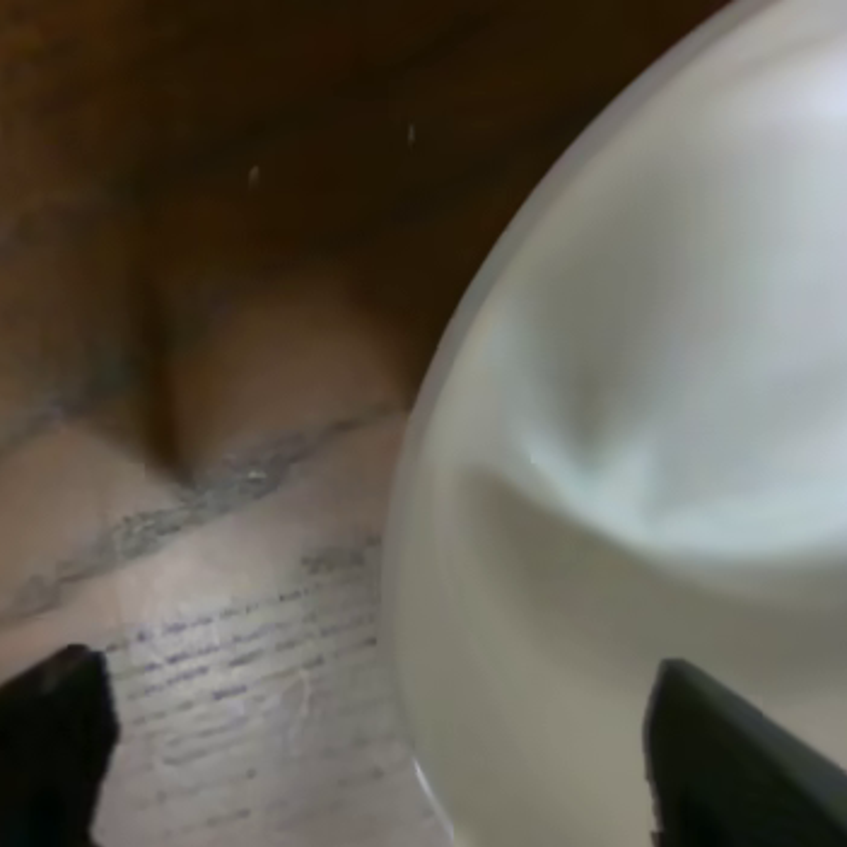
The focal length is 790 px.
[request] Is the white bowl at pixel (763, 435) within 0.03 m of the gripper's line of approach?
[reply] no
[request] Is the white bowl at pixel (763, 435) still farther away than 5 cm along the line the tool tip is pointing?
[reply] no
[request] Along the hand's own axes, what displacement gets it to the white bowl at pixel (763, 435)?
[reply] 0.058 m right, then 0.023 m up, then 0.032 m forward
